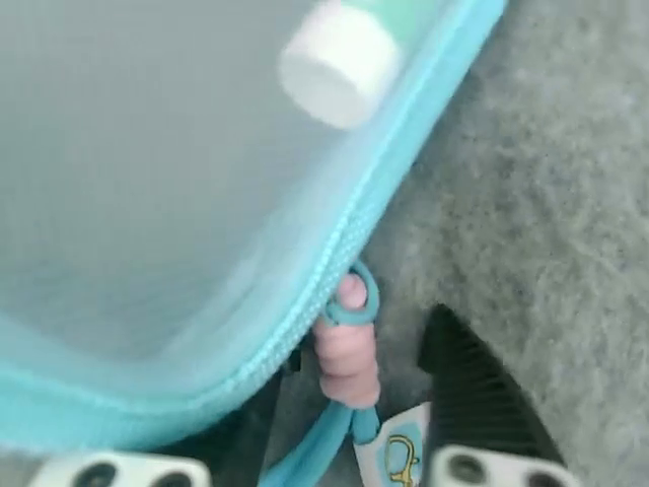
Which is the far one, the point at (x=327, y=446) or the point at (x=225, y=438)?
point at (x=327, y=446)
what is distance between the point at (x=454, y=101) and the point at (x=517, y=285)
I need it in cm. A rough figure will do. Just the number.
6
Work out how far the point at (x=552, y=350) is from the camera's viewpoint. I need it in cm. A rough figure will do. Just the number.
15
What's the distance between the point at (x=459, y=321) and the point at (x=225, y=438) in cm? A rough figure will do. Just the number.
7
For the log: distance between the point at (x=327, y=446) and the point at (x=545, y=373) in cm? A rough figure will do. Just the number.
7
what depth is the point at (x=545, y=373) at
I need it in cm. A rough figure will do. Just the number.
15
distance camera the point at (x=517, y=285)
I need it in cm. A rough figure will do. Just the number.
14
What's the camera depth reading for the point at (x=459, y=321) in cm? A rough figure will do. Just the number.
13
